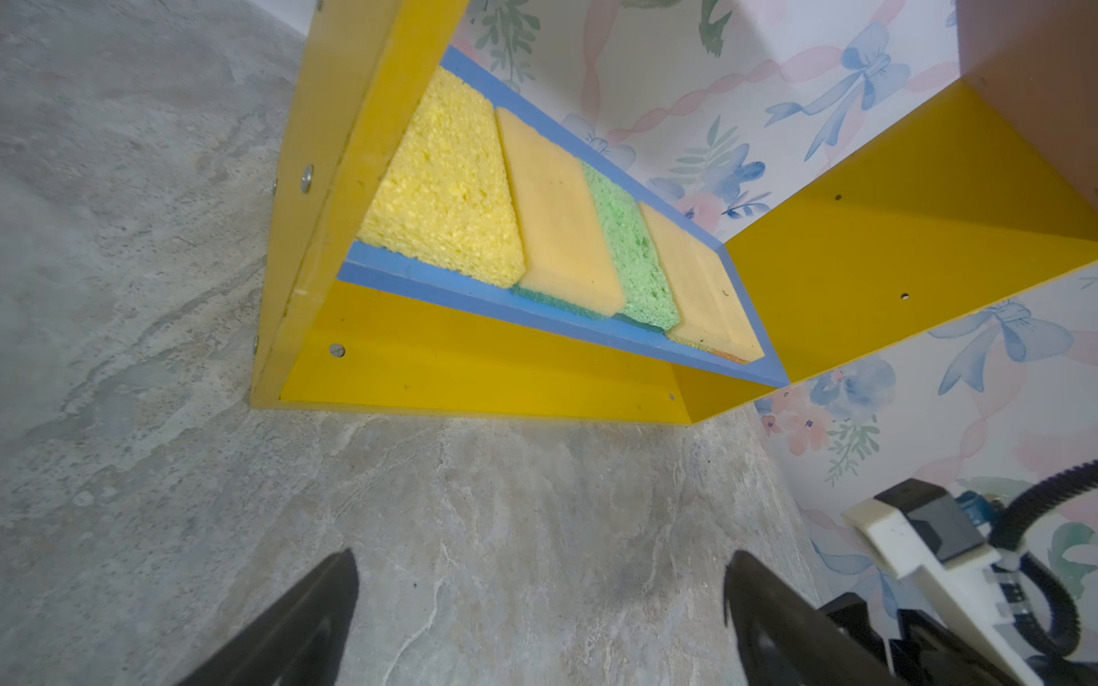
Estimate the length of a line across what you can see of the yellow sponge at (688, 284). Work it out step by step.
True span ~ 12.9 cm
Edges: (655, 210), (720, 355)
Apparent span = sqrt((720 - 655)**2 + (355 - 210)**2) = 159 px
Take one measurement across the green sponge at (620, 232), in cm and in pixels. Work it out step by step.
True span ~ 11.8 cm
Edges: (599, 172), (654, 327)
Apparent span = sqrt((654 - 599)**2 + (327 - 172)**2) = 164 px
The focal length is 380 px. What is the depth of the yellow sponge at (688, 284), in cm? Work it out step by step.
Depth = focal length * true span / apparent span = 380 * 12.9 / 159 = 30.8 cm
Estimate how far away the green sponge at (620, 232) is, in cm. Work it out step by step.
Depth = focal length * true span / apparent span = 380 * 11.8 / 164 = 27.3 cm
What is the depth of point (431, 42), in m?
0.089
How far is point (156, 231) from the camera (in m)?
0.233
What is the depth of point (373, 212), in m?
0.139
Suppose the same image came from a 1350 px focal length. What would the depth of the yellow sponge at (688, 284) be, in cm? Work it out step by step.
Depth = focal length * true span / apparent span = 1350 * 12.9 / 159 = 109.5 cm
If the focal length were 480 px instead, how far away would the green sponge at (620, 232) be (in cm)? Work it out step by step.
Depth = focal length * true span / apparent span = 480 * 11.8 / 164 = 34.5 cm
